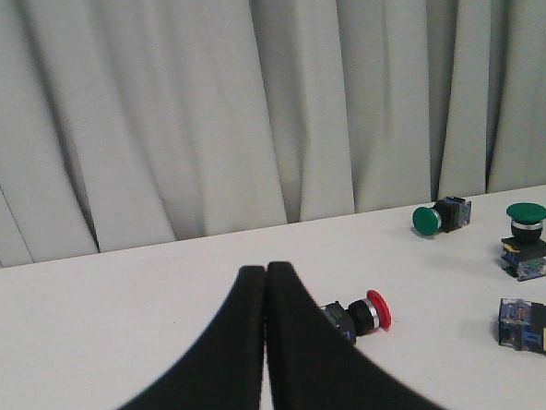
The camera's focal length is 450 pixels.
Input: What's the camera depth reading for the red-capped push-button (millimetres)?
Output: 416 mm
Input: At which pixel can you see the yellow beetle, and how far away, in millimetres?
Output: Not in frame
